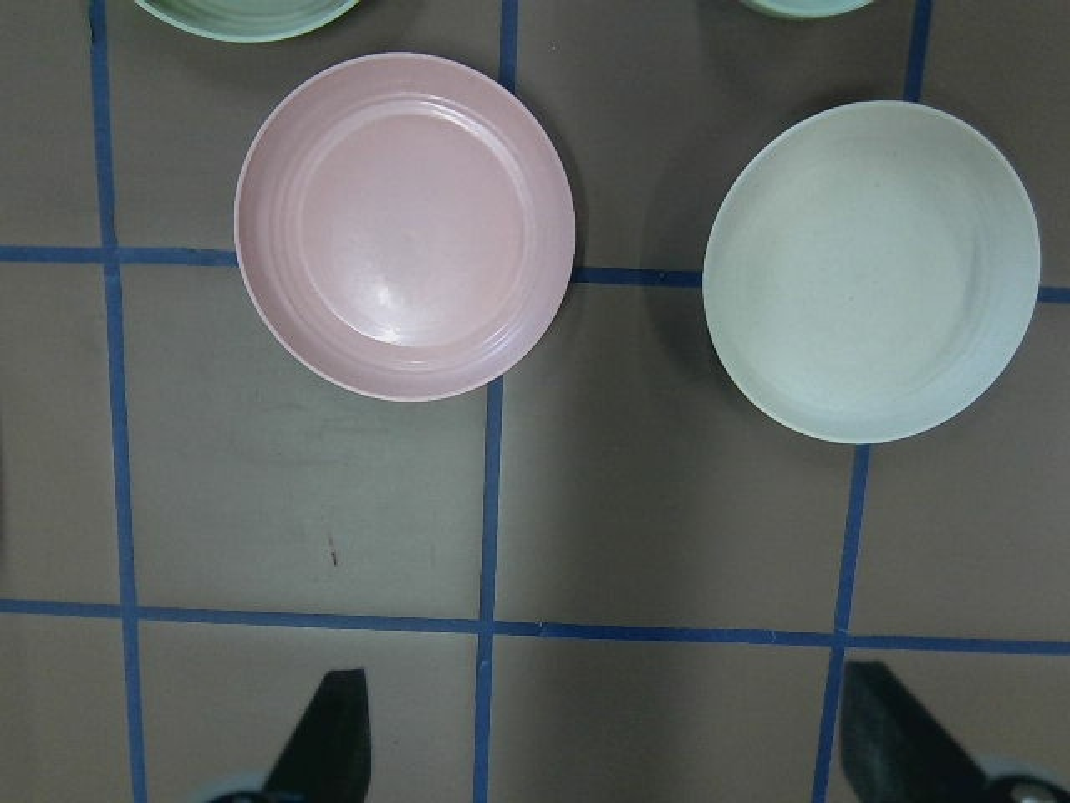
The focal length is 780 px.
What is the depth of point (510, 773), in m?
0.55
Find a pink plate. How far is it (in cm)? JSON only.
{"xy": [405, 226], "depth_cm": 47.5}
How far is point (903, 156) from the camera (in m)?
0.46
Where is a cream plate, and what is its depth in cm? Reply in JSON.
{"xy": [865, 273], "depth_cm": 47.6}
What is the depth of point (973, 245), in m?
0.47
